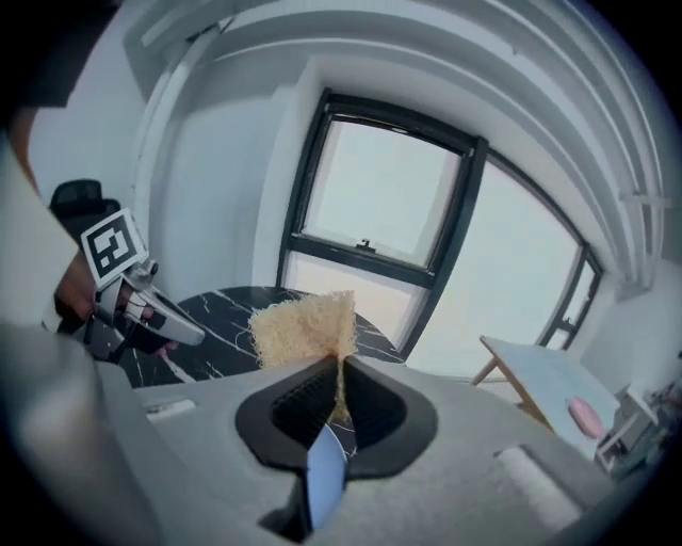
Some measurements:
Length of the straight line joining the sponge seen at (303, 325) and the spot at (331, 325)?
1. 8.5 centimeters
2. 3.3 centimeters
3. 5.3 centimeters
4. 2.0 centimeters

4

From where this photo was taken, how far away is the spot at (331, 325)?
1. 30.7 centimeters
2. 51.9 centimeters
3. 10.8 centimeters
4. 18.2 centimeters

3

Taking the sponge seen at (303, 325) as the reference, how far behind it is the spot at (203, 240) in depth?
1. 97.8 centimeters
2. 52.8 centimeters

2

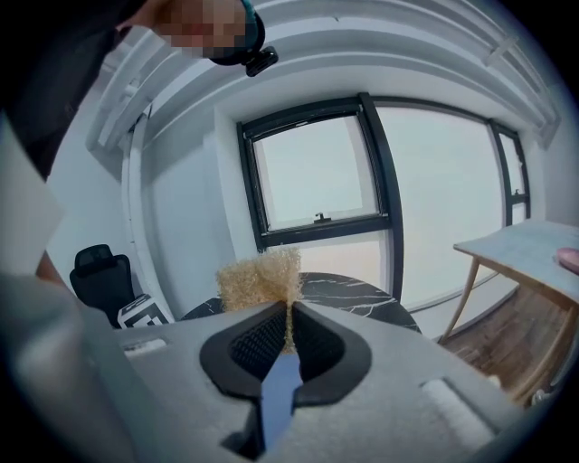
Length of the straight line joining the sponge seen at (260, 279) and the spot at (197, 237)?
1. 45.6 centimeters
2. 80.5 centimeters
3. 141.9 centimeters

2

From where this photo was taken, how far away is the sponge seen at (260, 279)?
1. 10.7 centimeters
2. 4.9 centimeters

1

